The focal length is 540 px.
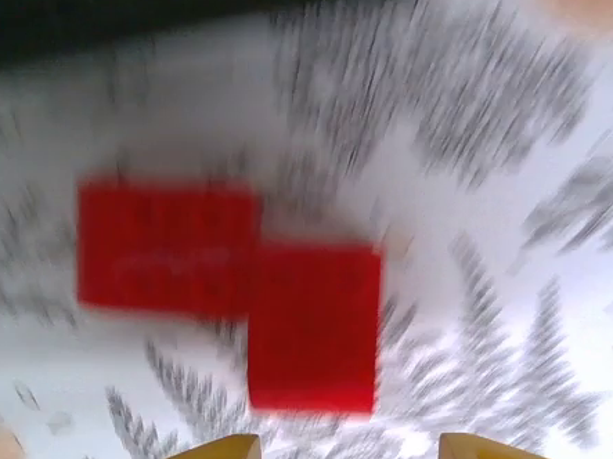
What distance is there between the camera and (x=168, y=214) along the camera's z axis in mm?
127

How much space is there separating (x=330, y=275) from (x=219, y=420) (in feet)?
0.186

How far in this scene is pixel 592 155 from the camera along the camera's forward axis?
5.55 inches

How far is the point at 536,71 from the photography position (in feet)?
0.462

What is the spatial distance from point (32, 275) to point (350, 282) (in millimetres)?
88

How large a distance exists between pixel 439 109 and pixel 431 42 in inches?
0.69

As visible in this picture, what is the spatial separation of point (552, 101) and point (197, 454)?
0.401ft

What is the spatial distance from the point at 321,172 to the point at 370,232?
2.1 centimetres

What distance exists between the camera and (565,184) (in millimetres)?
141

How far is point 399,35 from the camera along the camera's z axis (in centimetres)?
14.2

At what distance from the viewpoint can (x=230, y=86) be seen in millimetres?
145

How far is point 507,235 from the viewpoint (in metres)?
0.143

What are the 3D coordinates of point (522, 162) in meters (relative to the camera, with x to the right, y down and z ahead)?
(0.058, -0.018, 0.142)

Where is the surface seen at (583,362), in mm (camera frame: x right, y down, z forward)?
(77, 37, 143)

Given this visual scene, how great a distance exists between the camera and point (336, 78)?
0.471ft

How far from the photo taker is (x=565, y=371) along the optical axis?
0.469 feet

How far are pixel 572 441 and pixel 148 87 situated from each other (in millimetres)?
151

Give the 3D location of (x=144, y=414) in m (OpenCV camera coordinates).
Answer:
(-0.045, 0.051, 0.149)
